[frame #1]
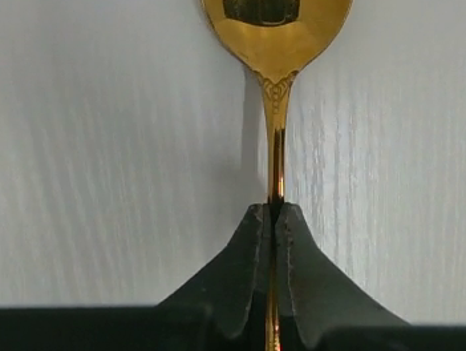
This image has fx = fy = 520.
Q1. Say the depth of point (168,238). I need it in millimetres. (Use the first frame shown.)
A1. Approximately 154 millimetres

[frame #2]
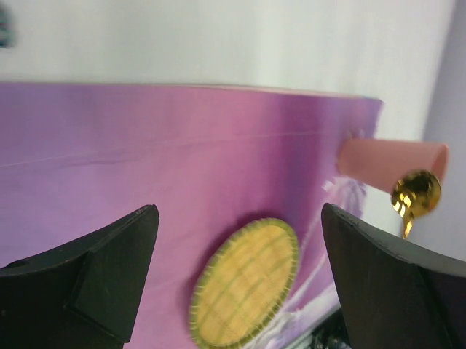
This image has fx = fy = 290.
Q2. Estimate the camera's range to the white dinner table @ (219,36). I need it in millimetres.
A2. Approximately 254 millimetres

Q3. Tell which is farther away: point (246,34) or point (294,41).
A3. Point (294,41)

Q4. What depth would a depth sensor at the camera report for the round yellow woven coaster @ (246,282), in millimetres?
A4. Approximately 361 millimetres

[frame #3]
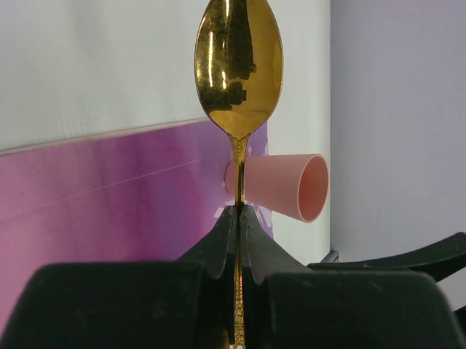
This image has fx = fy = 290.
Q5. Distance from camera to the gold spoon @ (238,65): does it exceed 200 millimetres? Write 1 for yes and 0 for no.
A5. 0

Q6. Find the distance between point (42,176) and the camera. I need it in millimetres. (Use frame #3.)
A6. Approximately 238 millimetres

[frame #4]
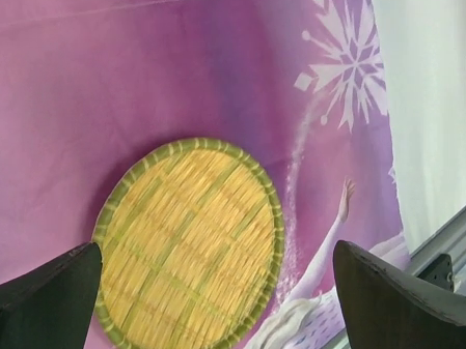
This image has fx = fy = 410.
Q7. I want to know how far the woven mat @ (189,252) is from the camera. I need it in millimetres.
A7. Approximately 315 millimetres

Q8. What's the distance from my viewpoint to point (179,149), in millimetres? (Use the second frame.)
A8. Approximately 255 millimetres

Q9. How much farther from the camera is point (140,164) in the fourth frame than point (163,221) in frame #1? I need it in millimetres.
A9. 117 millimetres

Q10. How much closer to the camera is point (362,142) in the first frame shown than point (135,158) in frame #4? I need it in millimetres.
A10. 127 millimetres

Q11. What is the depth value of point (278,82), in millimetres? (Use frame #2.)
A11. Approximately 316 millimetres

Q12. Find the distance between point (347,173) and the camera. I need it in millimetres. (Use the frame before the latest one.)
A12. Approximately 727 millimetres

